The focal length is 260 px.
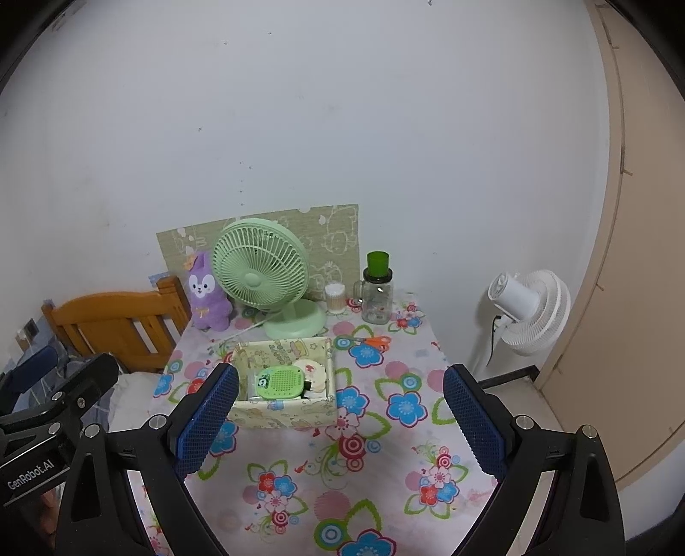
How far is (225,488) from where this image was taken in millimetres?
332

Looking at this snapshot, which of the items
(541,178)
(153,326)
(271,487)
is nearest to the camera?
(271,487)

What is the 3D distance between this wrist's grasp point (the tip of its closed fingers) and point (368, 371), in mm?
453

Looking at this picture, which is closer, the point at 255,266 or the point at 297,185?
the point at 255,266

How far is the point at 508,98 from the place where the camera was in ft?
1.597

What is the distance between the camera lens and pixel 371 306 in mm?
660

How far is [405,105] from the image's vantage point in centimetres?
51.9

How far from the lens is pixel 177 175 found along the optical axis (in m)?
0.553

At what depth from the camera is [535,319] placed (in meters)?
0.633

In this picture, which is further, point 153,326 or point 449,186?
point 153,326

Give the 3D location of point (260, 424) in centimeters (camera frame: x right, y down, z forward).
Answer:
(-14.7, 24.4, 42.9)

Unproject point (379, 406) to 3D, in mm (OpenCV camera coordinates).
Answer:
(75, 222, 480)

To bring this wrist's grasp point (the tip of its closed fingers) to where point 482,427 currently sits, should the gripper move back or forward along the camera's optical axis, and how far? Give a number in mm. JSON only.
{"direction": "back", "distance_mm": 54}

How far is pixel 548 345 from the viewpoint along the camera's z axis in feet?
1.920

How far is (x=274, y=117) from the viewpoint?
515 mm

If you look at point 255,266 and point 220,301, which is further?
point 220,301

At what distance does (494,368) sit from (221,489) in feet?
4.339

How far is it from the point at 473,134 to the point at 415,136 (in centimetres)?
18.0

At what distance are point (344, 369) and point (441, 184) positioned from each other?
0.544 m

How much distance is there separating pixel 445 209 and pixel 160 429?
0.768 metres

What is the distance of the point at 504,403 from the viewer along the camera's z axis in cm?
114.6

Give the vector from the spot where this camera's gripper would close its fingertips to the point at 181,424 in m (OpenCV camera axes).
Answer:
(-0.054, 0.007, -0.060)

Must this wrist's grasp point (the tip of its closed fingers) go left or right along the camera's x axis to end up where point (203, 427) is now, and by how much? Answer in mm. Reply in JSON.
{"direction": "left", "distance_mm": 51}

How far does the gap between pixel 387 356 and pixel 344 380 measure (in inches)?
4.70

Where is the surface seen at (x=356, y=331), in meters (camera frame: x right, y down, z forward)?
(0.041, 0.098, 0.671)

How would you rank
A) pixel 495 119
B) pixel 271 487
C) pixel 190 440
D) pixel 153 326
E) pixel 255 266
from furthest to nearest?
1. pixel 153 326
2. pixel 495 119
3. pixel 255 266
4. pixel 271 487
5. pixel 190 440

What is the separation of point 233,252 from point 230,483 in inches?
16.87
